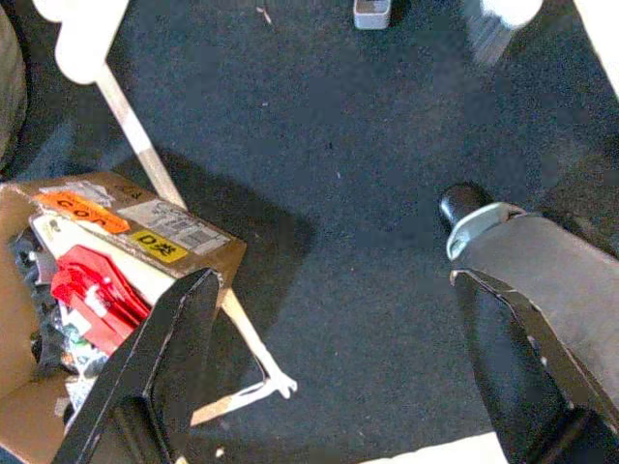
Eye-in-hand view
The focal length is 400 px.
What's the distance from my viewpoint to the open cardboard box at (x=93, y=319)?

Estimated at 57.5 centimetres.

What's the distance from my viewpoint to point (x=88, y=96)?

Estimated at 65.8 centimetres.

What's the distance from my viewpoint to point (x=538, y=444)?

Estimated at 7.5 centimetres.

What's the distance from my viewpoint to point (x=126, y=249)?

Estimated at 49.9 centimetres.

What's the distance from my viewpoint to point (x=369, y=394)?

Estimated at 65.2 centimetres.

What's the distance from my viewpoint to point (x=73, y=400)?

Estimated at 67.8 centimetres.

